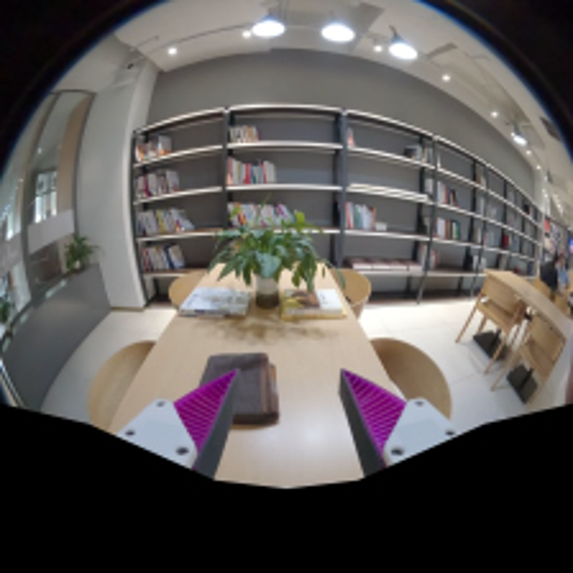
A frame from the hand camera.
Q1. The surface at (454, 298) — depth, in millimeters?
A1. 2419

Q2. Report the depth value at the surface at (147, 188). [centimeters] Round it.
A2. 182

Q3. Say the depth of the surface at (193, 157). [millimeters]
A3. 1847

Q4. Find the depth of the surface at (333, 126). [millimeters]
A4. 1797

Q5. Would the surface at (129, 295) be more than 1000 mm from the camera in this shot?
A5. yep

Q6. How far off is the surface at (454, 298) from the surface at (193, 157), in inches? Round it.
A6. 142

